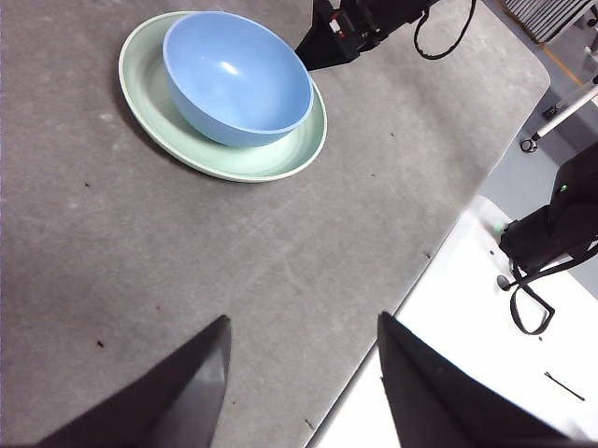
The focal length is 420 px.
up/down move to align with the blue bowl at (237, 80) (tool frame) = Up: 6 cm
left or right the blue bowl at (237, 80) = Left
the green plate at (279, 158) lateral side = Left
